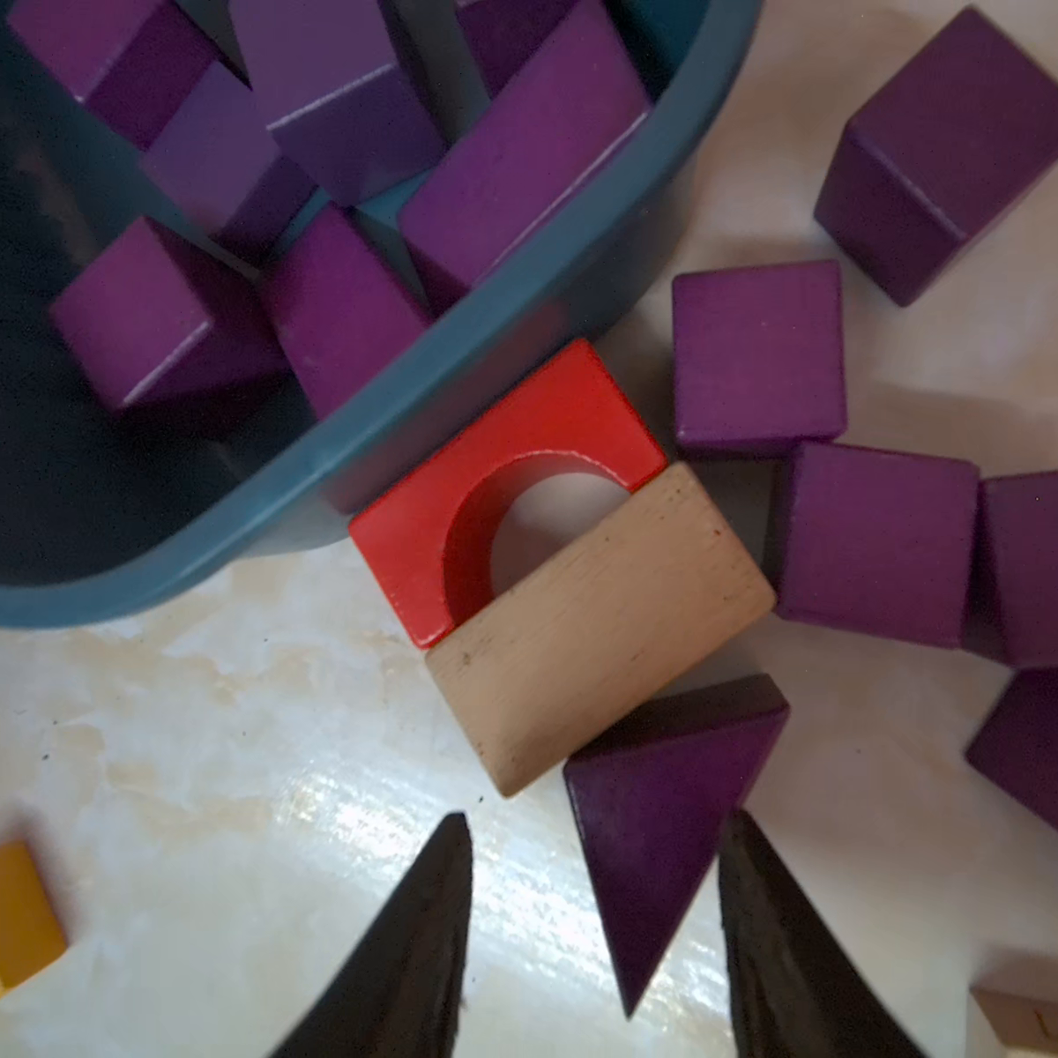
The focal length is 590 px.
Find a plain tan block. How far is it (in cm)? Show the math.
Location: (651, 589)
Edge pixels: (461, 726), (731, 531)
Apparent size = sqrt((731 - 461)**2 + (726 - 531)**2) = 333 px
Physical size ~ 5.9 cm
Depth = focal length * physical size / apparent size = 590 * 5.9 / 333 = 10.5 cm
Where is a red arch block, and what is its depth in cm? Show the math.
Location: (563, 424)
Edge pixels: (381, 587), (626, 400)
Apparent size = sqrt((626 - 381)**2 + (587 - 400)**2) = 308 px
Physical size ~ 5.7 cm
Depth = focal length * physical size / apparent size = 590 * 5.7 / 308 = 10.9 cm
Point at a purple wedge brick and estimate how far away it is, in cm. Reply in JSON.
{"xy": [569, 108], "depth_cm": 11.9}
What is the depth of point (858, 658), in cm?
12.6
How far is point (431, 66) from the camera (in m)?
0.149
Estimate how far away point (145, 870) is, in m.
0.147
